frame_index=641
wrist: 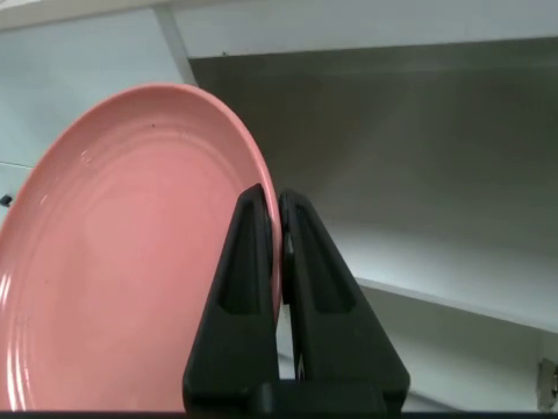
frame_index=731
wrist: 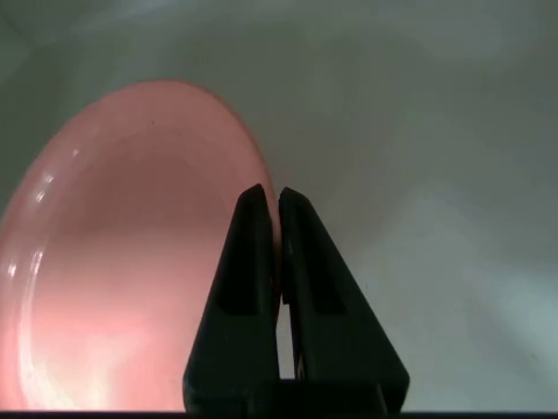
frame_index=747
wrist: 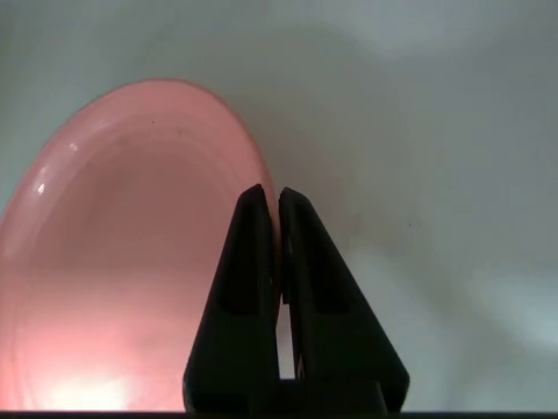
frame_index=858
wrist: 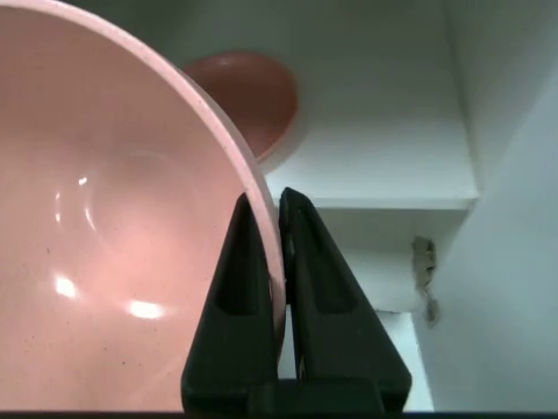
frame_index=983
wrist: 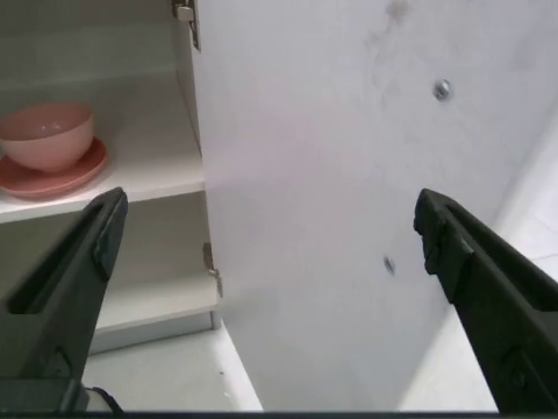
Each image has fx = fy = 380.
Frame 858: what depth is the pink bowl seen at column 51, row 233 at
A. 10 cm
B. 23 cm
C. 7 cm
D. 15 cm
D.
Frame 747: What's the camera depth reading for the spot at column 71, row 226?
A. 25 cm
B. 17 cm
B.
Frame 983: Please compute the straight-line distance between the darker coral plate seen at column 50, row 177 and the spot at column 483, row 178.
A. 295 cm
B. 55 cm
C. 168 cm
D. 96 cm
B.
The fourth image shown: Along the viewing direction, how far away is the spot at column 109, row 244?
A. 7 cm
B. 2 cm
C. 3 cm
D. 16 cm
D.
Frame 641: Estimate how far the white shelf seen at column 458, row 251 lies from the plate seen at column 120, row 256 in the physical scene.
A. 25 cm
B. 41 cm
B.
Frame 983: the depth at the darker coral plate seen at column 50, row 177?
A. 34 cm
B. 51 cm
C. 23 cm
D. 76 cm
B.
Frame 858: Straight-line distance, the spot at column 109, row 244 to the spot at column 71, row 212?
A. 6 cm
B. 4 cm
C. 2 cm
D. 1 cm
C.
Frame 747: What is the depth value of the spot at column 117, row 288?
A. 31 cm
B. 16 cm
B.
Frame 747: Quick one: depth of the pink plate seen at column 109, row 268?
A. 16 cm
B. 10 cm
A.
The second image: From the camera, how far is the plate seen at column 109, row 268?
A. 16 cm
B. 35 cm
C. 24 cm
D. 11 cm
A.
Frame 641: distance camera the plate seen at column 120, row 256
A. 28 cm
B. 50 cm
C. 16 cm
C.
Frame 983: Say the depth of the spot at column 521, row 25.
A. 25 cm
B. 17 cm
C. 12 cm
C.
